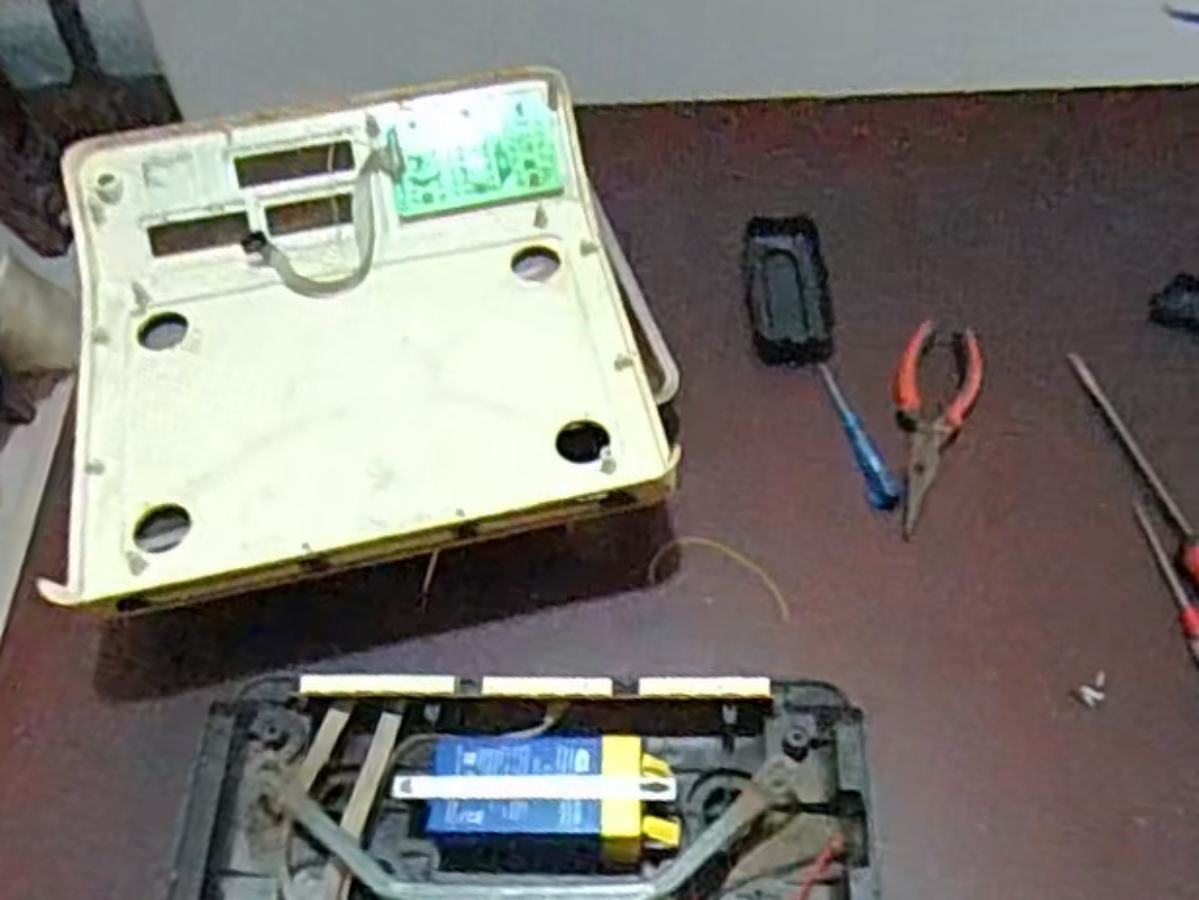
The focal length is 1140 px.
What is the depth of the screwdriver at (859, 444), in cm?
72.1
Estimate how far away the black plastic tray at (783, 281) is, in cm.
78.3
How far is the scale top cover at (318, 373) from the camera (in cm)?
70.5
